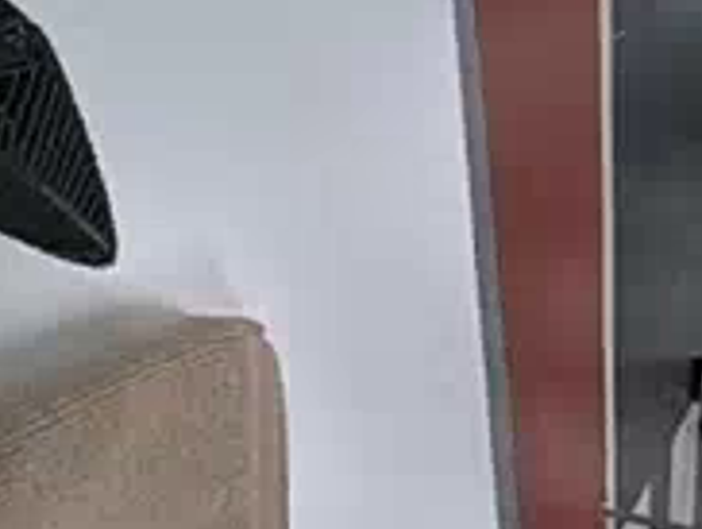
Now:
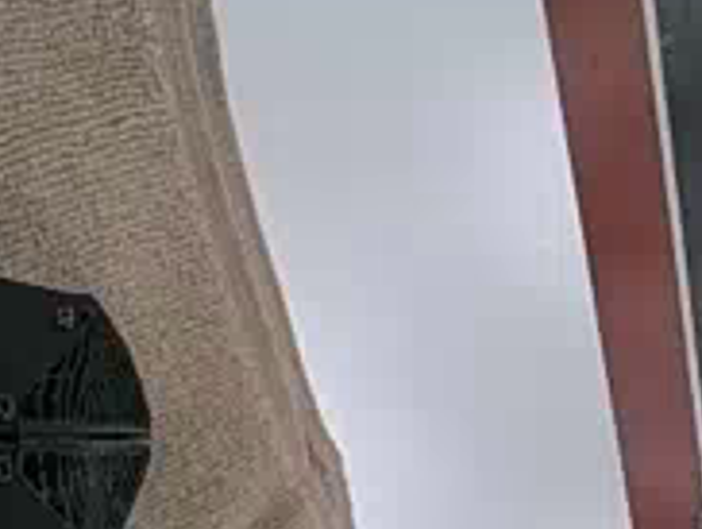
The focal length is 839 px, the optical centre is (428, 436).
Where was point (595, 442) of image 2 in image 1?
[463, 392]
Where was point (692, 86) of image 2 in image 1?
[638, 85]
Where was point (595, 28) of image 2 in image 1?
[549, 12]
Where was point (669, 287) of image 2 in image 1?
[594, 280]
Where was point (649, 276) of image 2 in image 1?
[576, 266]
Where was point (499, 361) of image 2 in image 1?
[365, 292]
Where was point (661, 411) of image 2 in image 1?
[573, 400]
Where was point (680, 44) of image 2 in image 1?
[632, 41]
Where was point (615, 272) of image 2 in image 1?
[542, 257]
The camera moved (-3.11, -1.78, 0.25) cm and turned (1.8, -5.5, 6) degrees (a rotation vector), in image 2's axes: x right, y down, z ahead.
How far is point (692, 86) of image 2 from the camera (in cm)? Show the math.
Same point in image 1: (638, 85)
Lens distortion: small
Corrected for the turn = (638, 85) rotated by (-1.8, 5.5, -6) degrees = (685, 82)
Shift in x = 685 - 692 = -7 px, too small to triangulate
Depth ~ 307.2 cm
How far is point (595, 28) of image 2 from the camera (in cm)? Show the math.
Same point in image 1: (549, 12)
Lens distortion: small
Corrected for the turn = (549, 12) rotated by (-1.8, 5.5, -6) degrees = (586, 24)
Shift in x = 586 - 595 = -9 px, too small to triangulate
Depth ~ 238.6 cm
